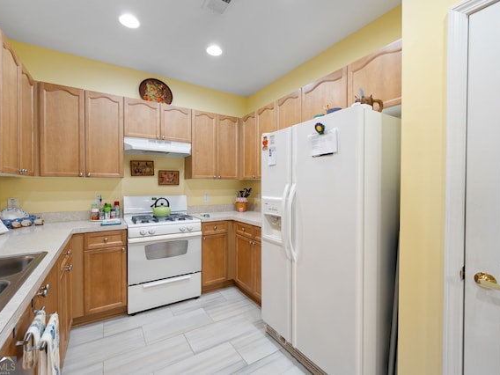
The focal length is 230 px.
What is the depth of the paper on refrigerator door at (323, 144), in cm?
152.1
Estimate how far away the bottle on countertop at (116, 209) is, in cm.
278.1
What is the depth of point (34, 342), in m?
0.883
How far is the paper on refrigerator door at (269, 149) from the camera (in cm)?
199.8
